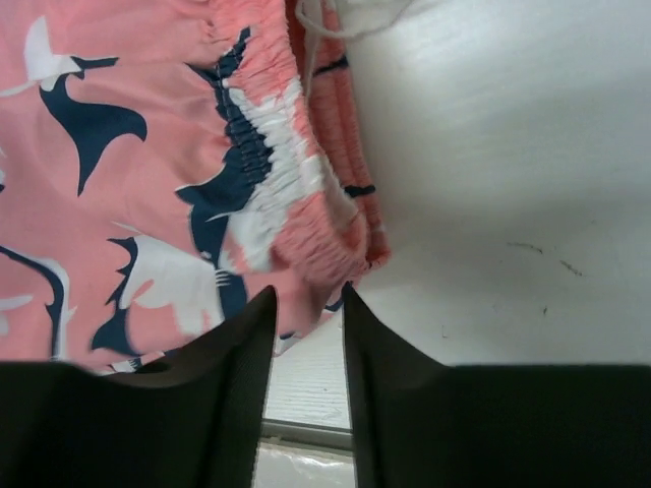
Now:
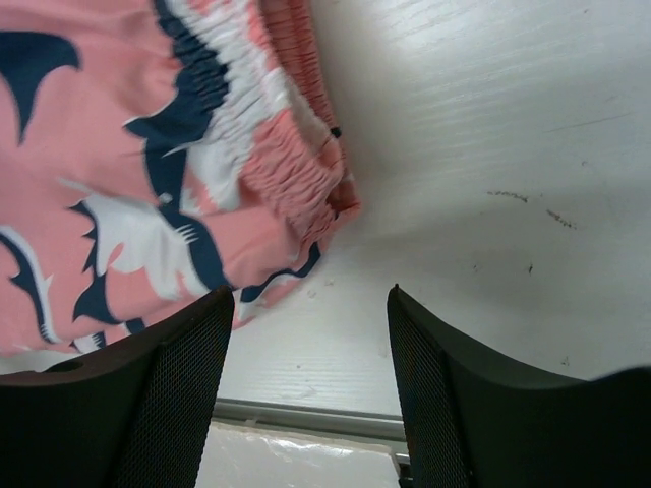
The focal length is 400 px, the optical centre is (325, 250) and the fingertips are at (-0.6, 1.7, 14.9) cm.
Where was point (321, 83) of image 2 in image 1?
[360, 148]
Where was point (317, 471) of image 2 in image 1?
out of view
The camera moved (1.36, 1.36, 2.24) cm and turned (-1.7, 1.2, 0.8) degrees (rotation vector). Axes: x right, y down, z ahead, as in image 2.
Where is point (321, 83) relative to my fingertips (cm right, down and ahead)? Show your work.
Same point in image 1: (360, 148)
Lens distortion: small
With the camera's turn undone = (360, 148) rotated by (1.7, -1.2, -0.8) degrees = (350, 135)
Shift in y = 135 - 83 = 52 px
Pixels from centre = 135 - 250 = -115 px
Depth = (focal length * move down - pixels from centre * move ahead) / shift = (400 * 1.36 - (-115) * 2.24) / 52 = (544 - (-257.6)) / 52 = 801.6 / 52 = 15.4 cm
Right of the camera = (x - centre x) * depth / focal length = (321 - 325) * 15.4 / 400 = -0.2 cm
Down from the camera = (y - centre y) * depth / focal length = (83 - 250) * 15.4 / 400 = -6.4 cm
Offset = (right, down, depth) - fingertips = (-0.2, -6.4, 15.4) - (-0.6, 1.7, 14.9) = (0.4, -8.1, 0.5) cm
If I closed now, would that point be between the fingertips? no
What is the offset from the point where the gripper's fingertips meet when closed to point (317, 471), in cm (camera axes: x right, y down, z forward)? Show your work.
Same point in image 1: out of view, so can't triangulate
Estimated depth ~ 32.6 cm
Right of the camera ~ -0.7 cm
Down from the camera ~ 18.2 cm
Offset = (right, down, depth) - fingertips = (-0.7, 18.2, 32.6) - (-0.6, 1.7, 14.9) = (-0.1, 16.5, 17.7) cm
If I closed now, would that point be between the fingertips? no
